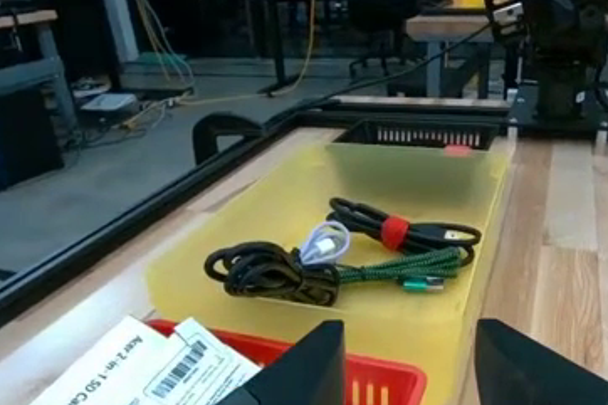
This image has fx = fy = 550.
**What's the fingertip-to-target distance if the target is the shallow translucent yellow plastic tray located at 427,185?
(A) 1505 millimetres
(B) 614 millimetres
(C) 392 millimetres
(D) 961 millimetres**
(C)

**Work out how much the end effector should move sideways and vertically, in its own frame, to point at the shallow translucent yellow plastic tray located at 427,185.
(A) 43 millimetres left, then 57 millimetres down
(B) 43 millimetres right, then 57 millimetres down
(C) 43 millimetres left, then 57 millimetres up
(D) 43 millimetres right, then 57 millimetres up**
(B)

